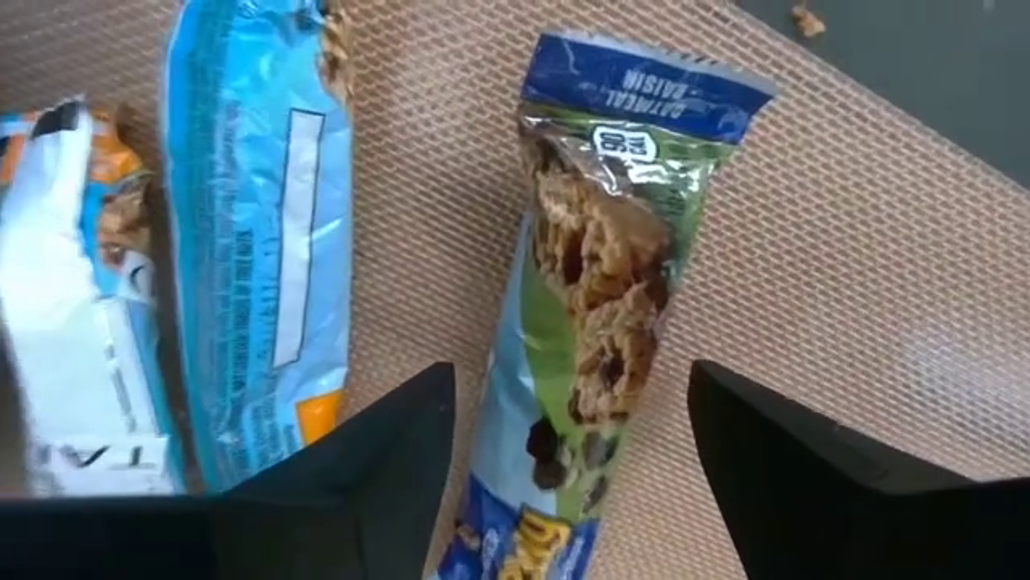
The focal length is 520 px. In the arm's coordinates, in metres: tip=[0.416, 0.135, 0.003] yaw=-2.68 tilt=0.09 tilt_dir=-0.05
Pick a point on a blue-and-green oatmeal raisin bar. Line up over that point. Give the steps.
Blue-and-green oatmeal raisin bar: at (596, 306)
Where the gripper would land: (571, 381)
Offset right in the picture: about 0.004 m
Offset up in the picture: about 0.021 m
Picture right, in the arm's axes = (cos(yaw), sin(yaw)) = (cos(-2.68), sin(-2.68)) = (-0.895, -0.445)
Picture up, in the arm's axes = (-sin(yaw), cos(yaw)) = (0.445, -0.895)
Move = offset right * picture right + offset up * picture up = 0.004 * (-0.895, -0.445) + 0.021 * (0.445, -0.895) = (0.006, -0.021) m
Goal = tip + move = (0.416, 0.135) + (0.006, -0.021) = (0.422, 0.114) m
Length of the move = sqrt(0.006^2 + (-0.021)^2) = 0.022 m
Lined up before moving (within 0.02 m)? 0.022 >= 0.02, so no
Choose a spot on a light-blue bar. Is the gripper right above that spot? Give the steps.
Light-blue bar: at (258, 242)
Where the gripper would land: (571, 381)
Offset right in the picture: about -0.053 m
Offset up in the picture: about 0.032 m
Picture right, in the arm's axes = (cos(yaw), sin(yaw)) = (cos(-2.68), sin(-2.68)) = (-0.895, -0.445)
Picture up, in the arm's axes = (-sin(yaw), cos(yaw)) = (0.445, -0.895)
Move = offset right * picture right + offset up * picture up = -0.053 * (-0.895, -0.445) + 0.032 * (0.445, -0.895) = (0.062, -0.005) m
Goal = tip + move = (0.416, 0.135) + (0.062, -0.005) = (0.478, 0.130) m
Length of the move = sqrt(0.062^2 + (-0.005)^2) = 0.062 m
Lined up (within 0.02 m)? 0.062 >= 0.02, so no
